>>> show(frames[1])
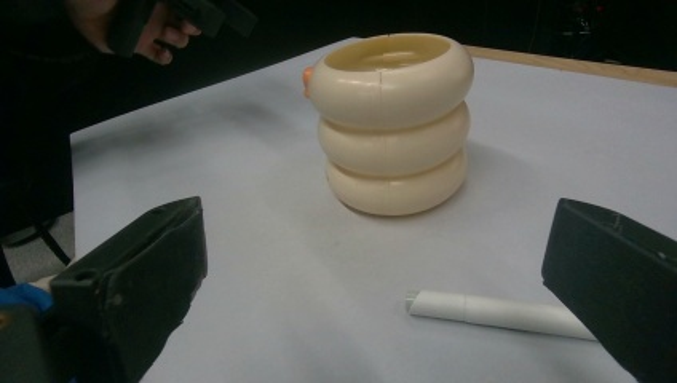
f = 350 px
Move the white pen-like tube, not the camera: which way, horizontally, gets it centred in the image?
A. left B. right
A
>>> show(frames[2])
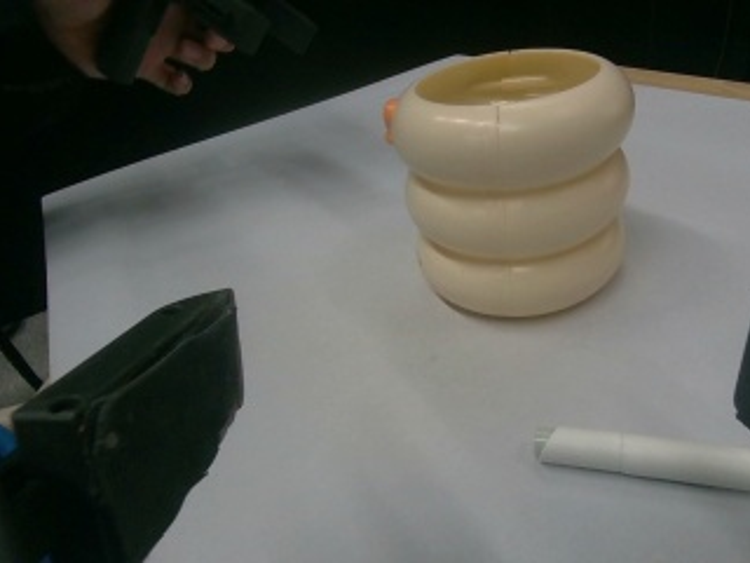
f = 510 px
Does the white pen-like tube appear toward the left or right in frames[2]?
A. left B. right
B
